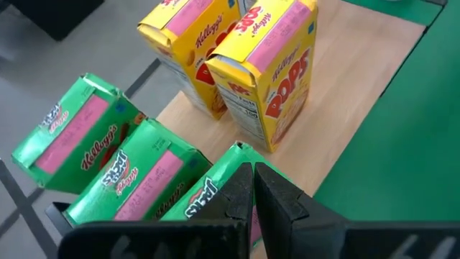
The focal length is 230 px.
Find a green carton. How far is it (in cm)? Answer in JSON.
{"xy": [66, 150], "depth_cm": 14.3}
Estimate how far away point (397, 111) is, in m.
0.374
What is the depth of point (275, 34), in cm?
14.0
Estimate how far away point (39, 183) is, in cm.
13.9
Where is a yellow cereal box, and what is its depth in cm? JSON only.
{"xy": [259, 62], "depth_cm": 13.6}
